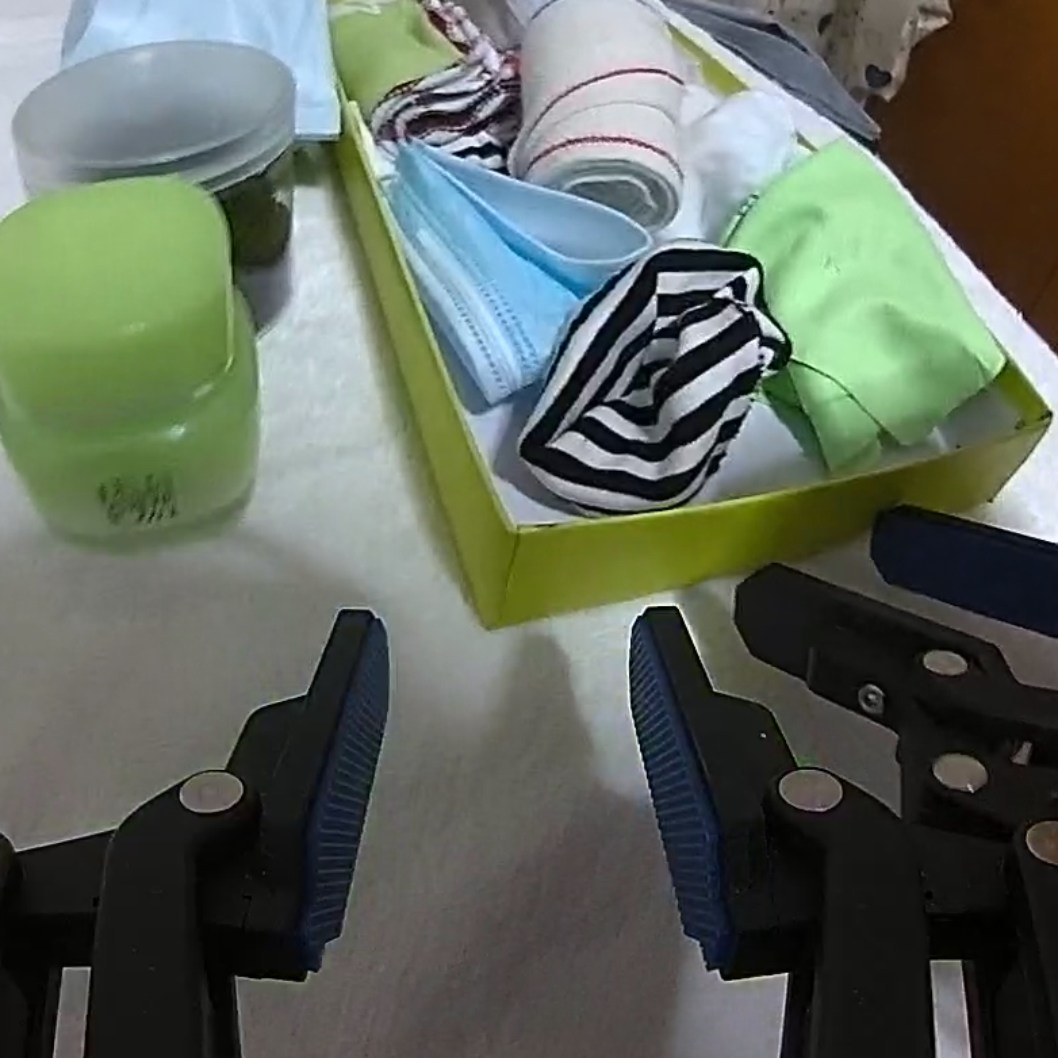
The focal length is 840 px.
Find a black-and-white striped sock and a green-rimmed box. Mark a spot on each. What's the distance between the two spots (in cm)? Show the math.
Black-and-white striped sock: pixel (659, 363), depth ~ 17.4 cm
Green-rimmed box: pixel (524, 571), depth ~ 14.7 cm
Gap in the image plane ~ 4.9 cm
Depth gap = 17.4 - 14.7 = 2.7 cm
Total distance = sqrt(gap in the image plane**2 + depth gap**2) = sqrt(4.9**2 + 2.7**2) = 5.6 cm
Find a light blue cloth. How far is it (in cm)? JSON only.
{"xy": [502, 253], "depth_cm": 19.4}
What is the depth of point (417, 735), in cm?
14.3
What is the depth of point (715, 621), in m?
0.168
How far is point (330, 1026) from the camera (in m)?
0.104
